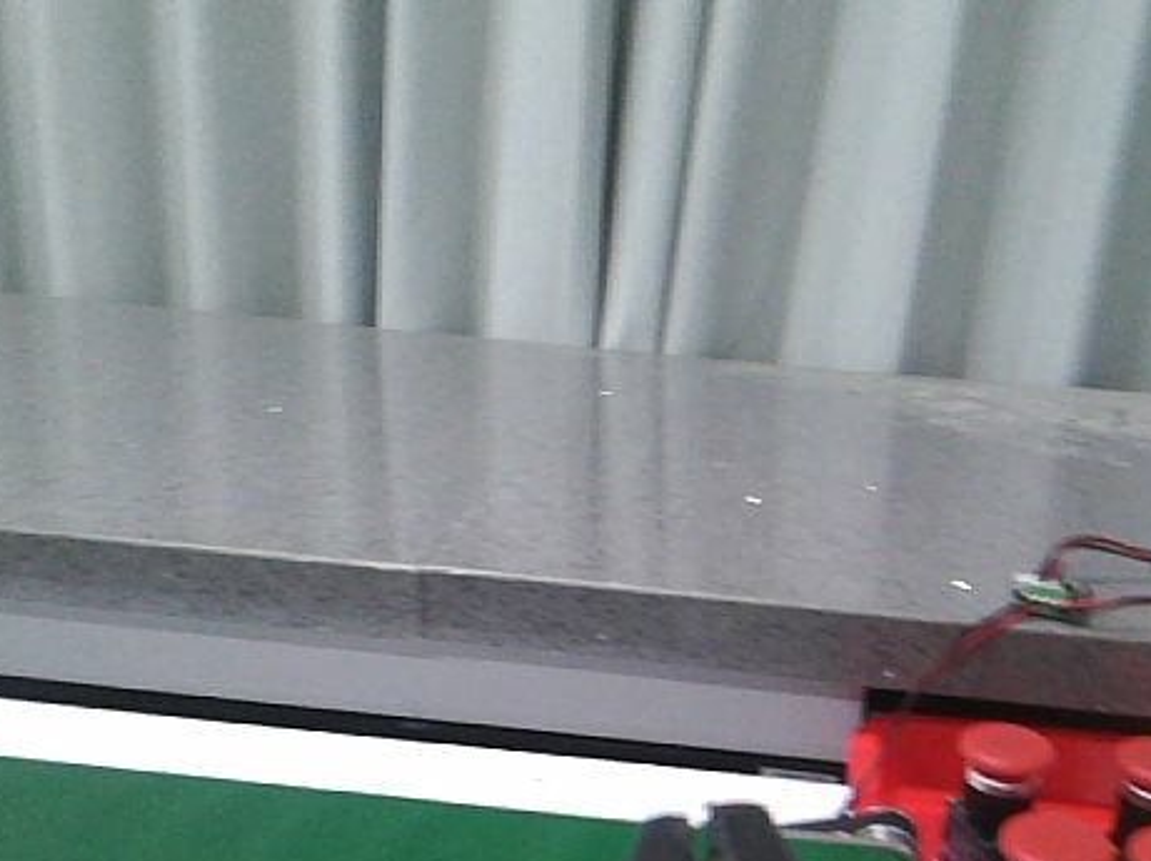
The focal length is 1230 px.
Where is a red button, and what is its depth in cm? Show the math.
Location: (1004, 749)
Edges: (959, 751), (1052, 751)
Size in the image = 1052 - 959 = 93 px
Actual size ≈ 3.6 cm
Distance from the camera = focal length * actual size / size in the image = 1230 * 3.6 / 93 = 47.6 cm
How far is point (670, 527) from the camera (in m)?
0.66
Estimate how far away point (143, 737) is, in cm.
61.4
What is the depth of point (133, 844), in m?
0.41
